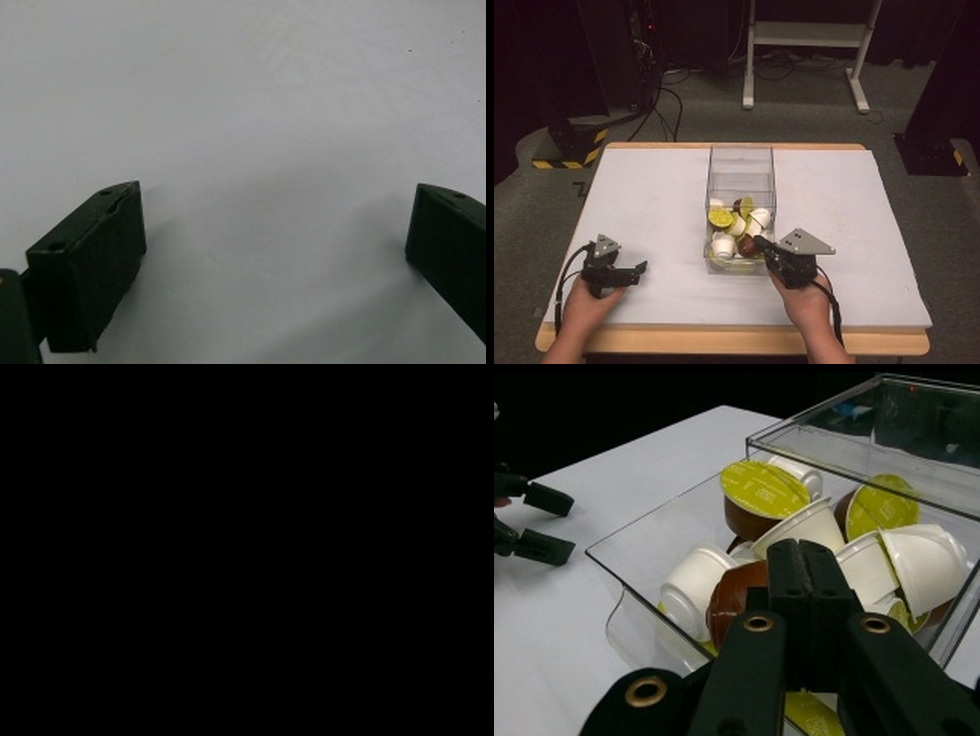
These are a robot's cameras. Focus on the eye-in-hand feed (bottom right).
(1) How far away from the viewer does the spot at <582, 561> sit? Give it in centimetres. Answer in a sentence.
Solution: The spot at <582, 561> appears at a camera distance of 32.3 centimetres.
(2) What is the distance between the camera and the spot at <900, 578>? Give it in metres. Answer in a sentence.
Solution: In camera coordinates, the spot at <900, 578> has a depth of 0.150 metres.
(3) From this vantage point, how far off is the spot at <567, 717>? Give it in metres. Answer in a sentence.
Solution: The camera is separated from the spot at <567, 717> by 0.211 metres.
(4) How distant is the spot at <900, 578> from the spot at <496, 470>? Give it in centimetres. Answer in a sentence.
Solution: The straight-line distance between the spot at <496, 470> and the spot at <900, 578> is 36.0 centimetres.
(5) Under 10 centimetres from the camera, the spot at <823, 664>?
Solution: yes
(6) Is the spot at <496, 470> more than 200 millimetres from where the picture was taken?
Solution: yes
